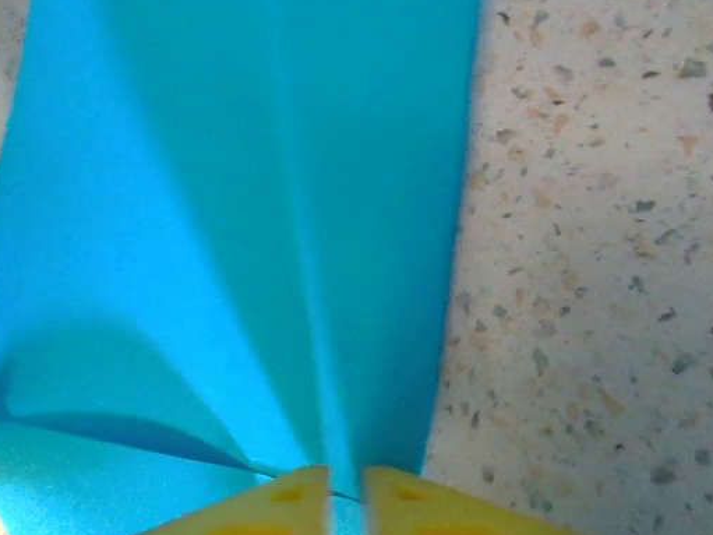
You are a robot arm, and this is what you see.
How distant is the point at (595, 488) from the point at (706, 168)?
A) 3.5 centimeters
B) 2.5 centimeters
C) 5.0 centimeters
C
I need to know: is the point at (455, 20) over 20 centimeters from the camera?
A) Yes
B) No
B
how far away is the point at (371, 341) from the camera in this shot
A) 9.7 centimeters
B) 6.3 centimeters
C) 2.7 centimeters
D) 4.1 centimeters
A
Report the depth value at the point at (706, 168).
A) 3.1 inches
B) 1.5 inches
A
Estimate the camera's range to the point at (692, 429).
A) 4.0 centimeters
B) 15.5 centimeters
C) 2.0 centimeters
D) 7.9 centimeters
D
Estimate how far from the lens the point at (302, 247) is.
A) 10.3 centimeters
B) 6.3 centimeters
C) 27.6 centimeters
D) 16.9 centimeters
A
